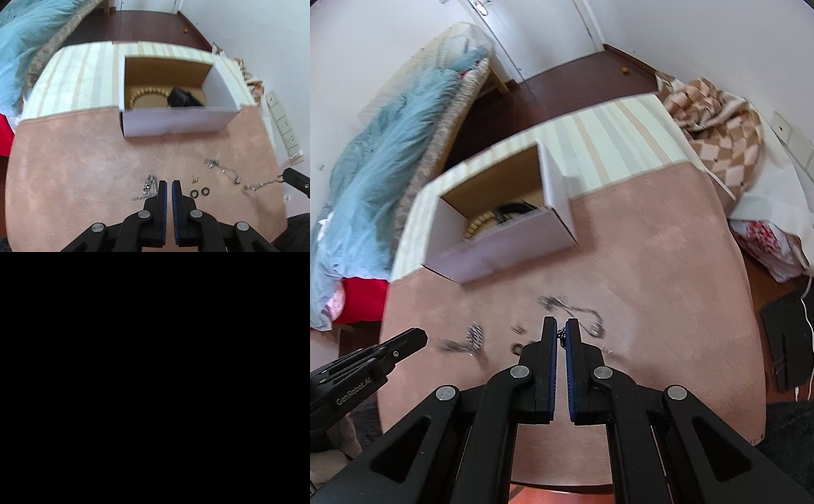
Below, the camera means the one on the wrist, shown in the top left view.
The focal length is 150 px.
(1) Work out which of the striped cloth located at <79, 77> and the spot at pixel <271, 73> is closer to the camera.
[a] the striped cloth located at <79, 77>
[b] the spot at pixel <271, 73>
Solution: [a] the striped cloth located at <79, 77>
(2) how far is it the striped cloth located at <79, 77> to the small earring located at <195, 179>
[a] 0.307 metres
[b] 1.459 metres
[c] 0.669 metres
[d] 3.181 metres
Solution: [a] 0.307 metres
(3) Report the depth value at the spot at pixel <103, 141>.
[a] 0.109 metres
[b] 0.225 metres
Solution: [b] 0.225 metres
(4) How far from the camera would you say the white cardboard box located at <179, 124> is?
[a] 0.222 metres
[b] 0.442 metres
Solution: [a] 0.222 metres
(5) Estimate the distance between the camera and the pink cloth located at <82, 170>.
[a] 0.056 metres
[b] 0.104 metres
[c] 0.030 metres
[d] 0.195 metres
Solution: [d] 0.195 metres
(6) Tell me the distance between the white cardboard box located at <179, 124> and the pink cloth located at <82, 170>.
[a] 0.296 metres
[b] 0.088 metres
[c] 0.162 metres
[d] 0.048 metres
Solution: [c] 0.162 metres
